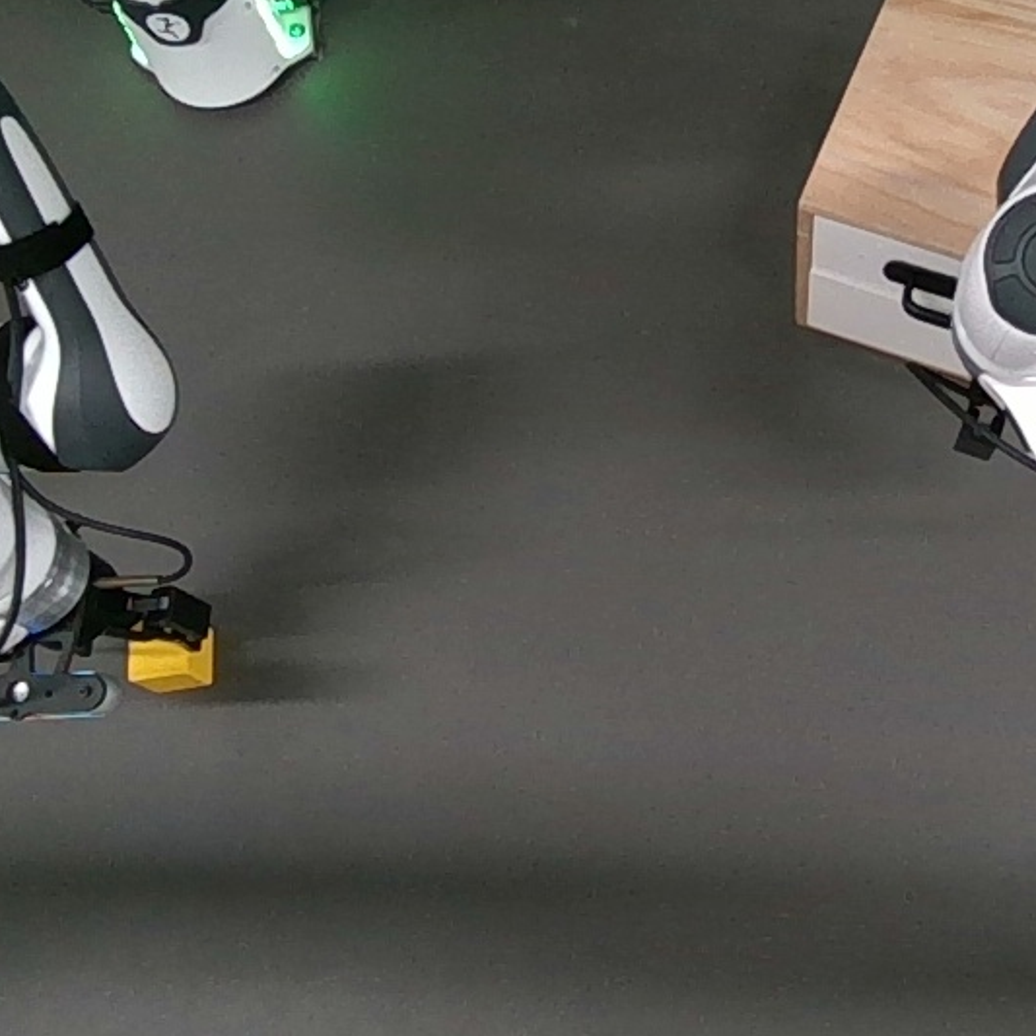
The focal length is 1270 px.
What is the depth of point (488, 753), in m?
1.037
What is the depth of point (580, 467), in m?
1.121
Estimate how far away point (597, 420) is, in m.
1.134
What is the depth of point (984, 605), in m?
1.063
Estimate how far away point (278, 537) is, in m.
1.106
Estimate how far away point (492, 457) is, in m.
1.126
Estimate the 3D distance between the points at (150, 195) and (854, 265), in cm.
70.5
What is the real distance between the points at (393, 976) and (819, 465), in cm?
53.8
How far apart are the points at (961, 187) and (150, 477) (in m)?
0.746
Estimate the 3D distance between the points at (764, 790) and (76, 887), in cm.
55.0
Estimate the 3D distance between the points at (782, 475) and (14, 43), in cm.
92.0
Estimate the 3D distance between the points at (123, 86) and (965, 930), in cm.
112.3
